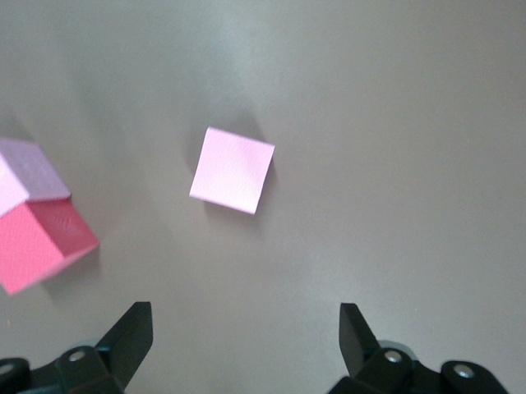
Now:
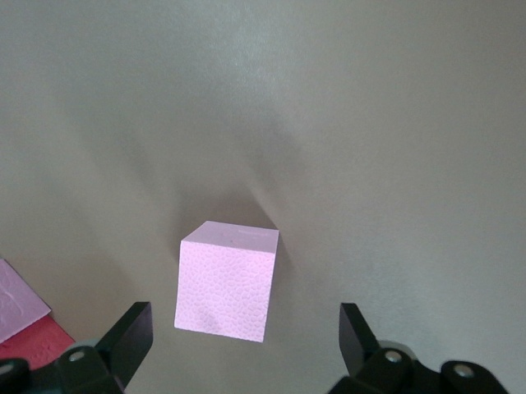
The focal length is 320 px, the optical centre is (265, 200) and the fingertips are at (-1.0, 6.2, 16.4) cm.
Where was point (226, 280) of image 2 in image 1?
[238, 158]
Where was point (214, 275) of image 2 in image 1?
[229, 153]
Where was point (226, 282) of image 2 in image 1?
[238, 160]
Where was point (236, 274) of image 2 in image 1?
[245, 156]
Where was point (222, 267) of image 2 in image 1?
[235, 149]
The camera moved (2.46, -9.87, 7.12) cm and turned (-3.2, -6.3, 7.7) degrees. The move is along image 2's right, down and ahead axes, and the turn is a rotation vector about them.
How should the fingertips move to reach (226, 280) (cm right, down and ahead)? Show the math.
Same point in image 1: (238, 158)
Lens distortion: small
Without the rotation = (238, 158) rotated by (3.2, 6.3, -7.7) degrees = (266, 142)
Parallax in y = 142 - 280 = -138 px
Pixels from centre = 142 - 200 = -58 px
Depth = (focal length × move down - pixels from centre × move ahead) / parallax = (320 × (-9.87) - (-58) × 7.12) / (-138) = (-3158.4 - (-412.96)) / (-138) = -2745.44 / (-138) = 19.9 cm
Right of the camera = (x - centre x) × depth / focal length = (226 - 265) × 19.9 / 320 = -2.4 cm
Down from the camera = (y - centre y) × depth / focal length = (280 - 200) × 19.9 / 320 = 5.0 cm
Offset = (right, down, depth) - fingertips = (-2.4, 5.0, 19.9) - (-1.0, 6.2, 16.4) = (-1.4, -1.2, 3.5) cm
If I closed now, would that point be between the fingertips? no
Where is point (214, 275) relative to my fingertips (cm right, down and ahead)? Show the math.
Same point in image 1: (229, 153)
Lens distortion: small
Without the rotation = (229, 153) rotated by (3.2, 6.3, -7.7) degrees = (257, 138)
Parallax in y = 138 - 275 = -137 px
Pixels from centre = 138 - 200 = -62 px
Depth = (focal length × move down - pixels from centre × move ahead) / parallax = (320 × (-9.87) - (-62) × 7.12) / (-137) = (-3158.4 - (-441.44)) / (-137) = -2716.96 / (-137) = 19.8 cm
Right of the camera = (x - centre x) × depth / focal length = (214 - 265) × 19.8 / 320 = -3.2 cm
Down from the camera = (y - centre y) × depth / focal length = (275 - 200) × 19.8 / 320 = 4.6 cm
Offset = (right, down, depth) - fingertips = (-3.2, 4.6, 19.8) - (-1.0, 6.2, 16.4) = (-2.2, -1.6, 3.4) cm
If I closed now, would that point be between the fingertips? no
